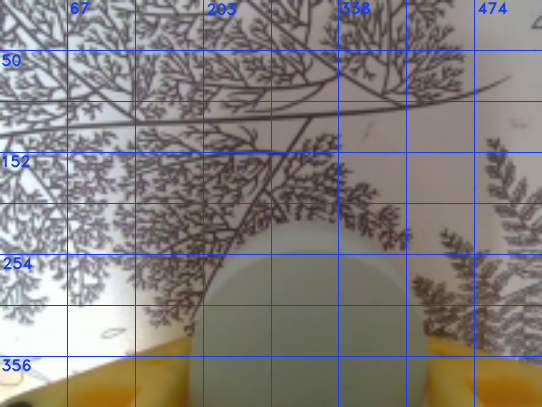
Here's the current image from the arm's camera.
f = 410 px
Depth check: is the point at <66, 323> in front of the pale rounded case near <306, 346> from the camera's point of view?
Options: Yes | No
No

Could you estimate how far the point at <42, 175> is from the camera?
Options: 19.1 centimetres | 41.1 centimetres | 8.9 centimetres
8.9 centimetres

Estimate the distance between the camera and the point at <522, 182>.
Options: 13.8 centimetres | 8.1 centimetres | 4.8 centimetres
8.1 centimetres

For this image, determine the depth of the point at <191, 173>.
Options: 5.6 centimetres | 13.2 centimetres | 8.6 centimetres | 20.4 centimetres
8.6 centimetres

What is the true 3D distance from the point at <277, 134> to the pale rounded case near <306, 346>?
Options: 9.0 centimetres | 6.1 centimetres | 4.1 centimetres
4.1 centimetres

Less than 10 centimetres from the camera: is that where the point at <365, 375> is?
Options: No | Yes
Yes

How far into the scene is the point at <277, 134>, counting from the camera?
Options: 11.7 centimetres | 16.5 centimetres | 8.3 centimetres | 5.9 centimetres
8.3 centimetres

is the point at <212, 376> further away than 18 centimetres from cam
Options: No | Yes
No

